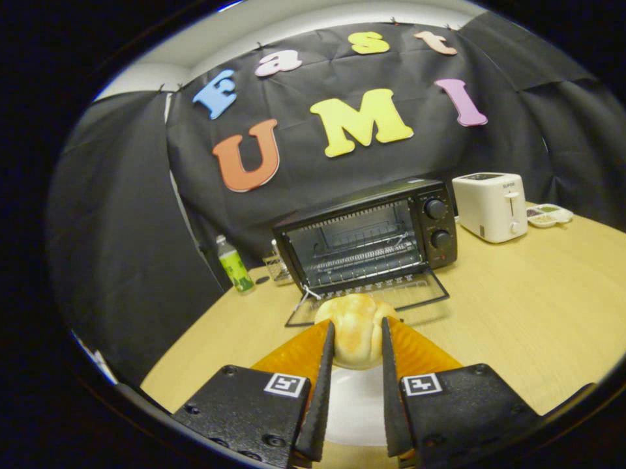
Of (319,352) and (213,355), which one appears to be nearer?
(319,352)

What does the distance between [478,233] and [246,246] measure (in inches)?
32.97

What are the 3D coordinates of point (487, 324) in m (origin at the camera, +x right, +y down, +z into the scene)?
(0.221, 0.137, 0.185)

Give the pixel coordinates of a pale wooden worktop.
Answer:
[535, 312]

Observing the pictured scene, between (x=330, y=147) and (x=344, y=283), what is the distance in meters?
0.59

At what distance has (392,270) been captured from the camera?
39.5 centimetres

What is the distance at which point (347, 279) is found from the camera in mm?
431

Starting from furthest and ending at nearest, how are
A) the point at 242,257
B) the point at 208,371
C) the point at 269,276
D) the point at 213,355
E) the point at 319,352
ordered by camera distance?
1. the point at 242,257
2. the point at 269,276
3. the point at 213,355
4. the point at 208,371
5. the point at 319,352

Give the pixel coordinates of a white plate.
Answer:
[353, 407]

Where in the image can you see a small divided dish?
(548, 215)

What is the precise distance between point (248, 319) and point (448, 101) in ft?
3.62

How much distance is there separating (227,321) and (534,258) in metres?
0.71

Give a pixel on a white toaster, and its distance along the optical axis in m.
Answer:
(491,205), 0.325 m

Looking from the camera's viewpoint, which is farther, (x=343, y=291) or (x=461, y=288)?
(x=343, y=291)

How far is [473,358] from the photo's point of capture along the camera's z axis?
0.490 feet

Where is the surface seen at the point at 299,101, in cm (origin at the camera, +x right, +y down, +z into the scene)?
(-9.5, -64.5, 74.5)

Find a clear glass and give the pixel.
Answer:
[276,266]

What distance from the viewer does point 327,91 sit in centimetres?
71.4

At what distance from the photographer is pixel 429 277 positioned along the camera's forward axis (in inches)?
14.25

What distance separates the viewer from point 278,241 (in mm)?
418

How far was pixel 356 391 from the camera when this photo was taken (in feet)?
0.57

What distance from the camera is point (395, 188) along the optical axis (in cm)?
37.9

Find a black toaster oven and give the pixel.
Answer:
(369, 238)
